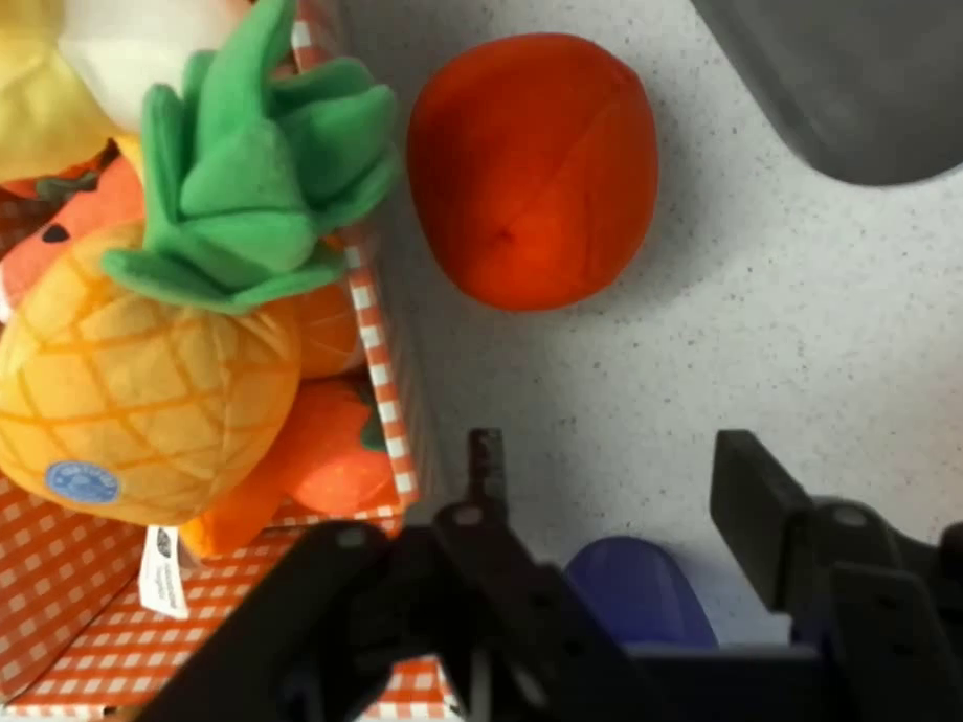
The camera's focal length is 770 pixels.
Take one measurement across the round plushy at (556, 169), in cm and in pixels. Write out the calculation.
Actual span ≈ 7.1 cm
Edge pixels: (410, 183), (656, 161)
Span in the image = sqrt((656 - 410)^2 + (183 - 161)^2) = 247 px
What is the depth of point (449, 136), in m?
0.198
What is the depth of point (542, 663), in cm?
8.5
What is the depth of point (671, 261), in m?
0.273
